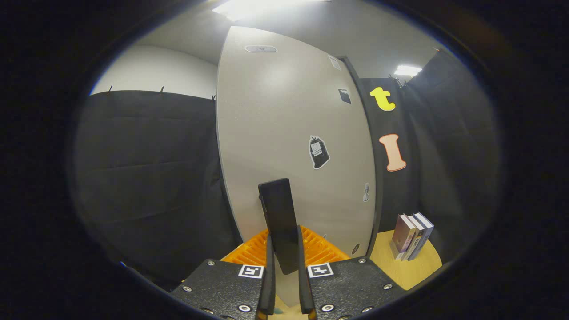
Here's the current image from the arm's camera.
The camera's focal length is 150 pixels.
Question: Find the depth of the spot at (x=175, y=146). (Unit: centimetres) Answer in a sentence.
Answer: The range from the camera to the spot at (x=175, y=146) is 82.8 centimetres.

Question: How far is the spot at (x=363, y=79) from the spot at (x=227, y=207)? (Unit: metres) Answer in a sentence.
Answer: Measured in 3D, the distance from the spot at (x=363, y=79) to the spot at (x=227, y=207) is 1.770 metres.

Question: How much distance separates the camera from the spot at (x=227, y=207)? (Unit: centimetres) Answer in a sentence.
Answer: The spot at (x=227, y=207) has a depth from the camera of 108.6 centimetres.

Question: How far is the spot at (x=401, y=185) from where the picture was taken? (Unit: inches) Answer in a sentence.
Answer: The camera is separated from the spot at (x=401, y=185) by 33.8 inches.

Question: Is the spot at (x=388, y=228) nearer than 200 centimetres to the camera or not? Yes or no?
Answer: Yes

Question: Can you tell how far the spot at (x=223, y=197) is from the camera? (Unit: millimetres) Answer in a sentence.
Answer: From the viewpoint of this photo, the spot at (x=223, y=197) is 1086 millimetres away.

